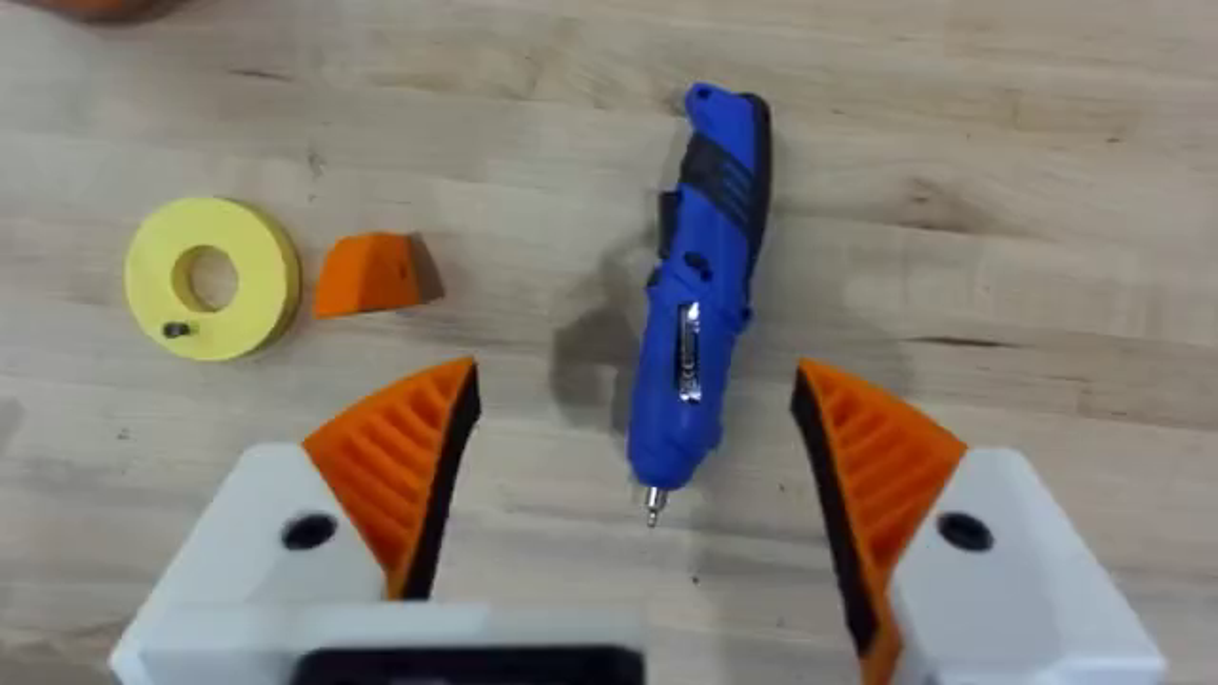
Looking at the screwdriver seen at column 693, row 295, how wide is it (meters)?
0.055
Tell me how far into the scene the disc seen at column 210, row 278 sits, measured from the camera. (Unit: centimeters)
39.2
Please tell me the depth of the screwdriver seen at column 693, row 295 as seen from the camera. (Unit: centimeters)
34.7
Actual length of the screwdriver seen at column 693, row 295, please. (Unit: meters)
0.224
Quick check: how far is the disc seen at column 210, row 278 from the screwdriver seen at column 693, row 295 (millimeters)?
271
